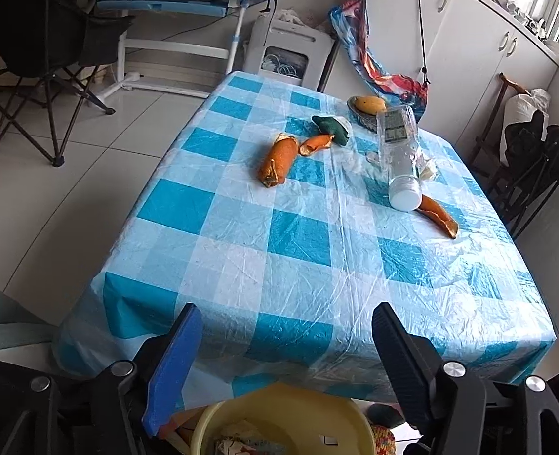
Prompt: farther from camera: the surface at 432,404 than the surface at 99,113? (Y/N)
Response: N

Prompt: If I'm looking through this camera, how far away is the surface at 65,349 (m)?
Response: 0.241 m

Prompt: i need the depth for the surface at 259,227
Answer in m.
Response: 0.260 m

Prompt: What's the depth to the surface at 263,430 (m)?
Response: 0.470 m

Prompt: How far away does the surface at 469,125 sit from the point where this was shot (m)?
Response: 1.328 m

Prompt: What's the depth of the surface at 527,183 in this frame (m)?
Response: 0.977 m

